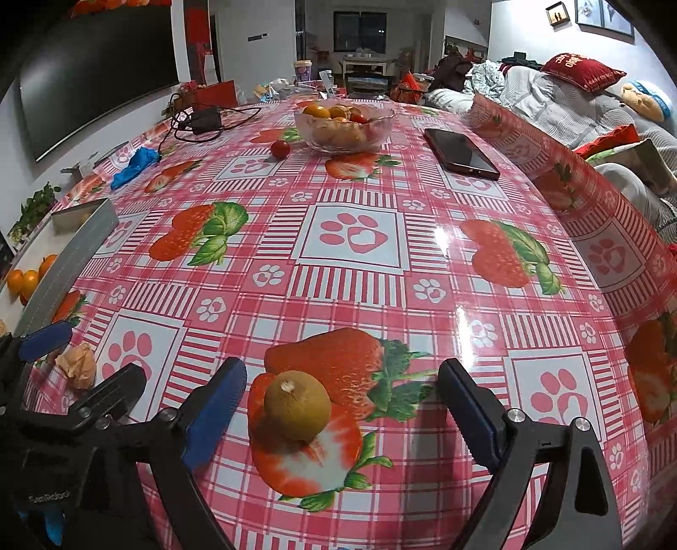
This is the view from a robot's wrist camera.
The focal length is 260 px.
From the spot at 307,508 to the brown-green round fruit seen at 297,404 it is 2 in.
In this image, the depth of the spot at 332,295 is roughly 6 in.
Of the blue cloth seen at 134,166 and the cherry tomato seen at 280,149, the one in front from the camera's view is the cherry tomato.
